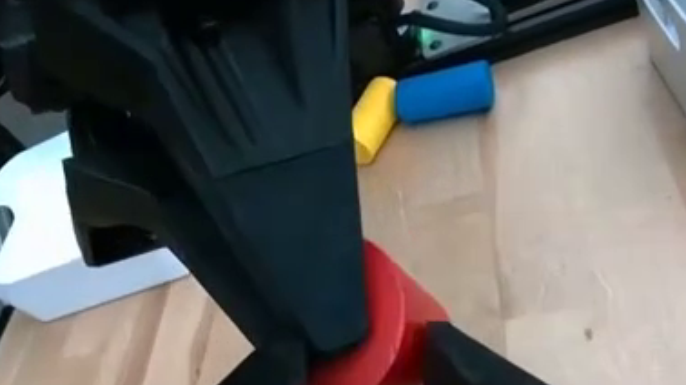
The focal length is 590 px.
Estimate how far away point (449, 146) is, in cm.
40.3
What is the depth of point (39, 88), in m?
0.13
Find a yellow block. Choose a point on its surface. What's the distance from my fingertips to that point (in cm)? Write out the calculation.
Where the fingertips would meet: at (365, 344), depth ≈ 10.9 cm
Yellow block: at (372, 113), depth ≈ 42.1 cm
Forward = object depth - fingertip depth = 42.1 - 10.9 = 31.2 cm
Right of the fingertips ≈ 3.5 cm
Down from the fingertips ≈ -11.2 cm
Total distance = sqrt(forward^2 + right^2 + down^2) = sqrt(31.2^2 + 3.5^2 + (-11.2)^2) = 33.3 cm
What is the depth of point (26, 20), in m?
0.13
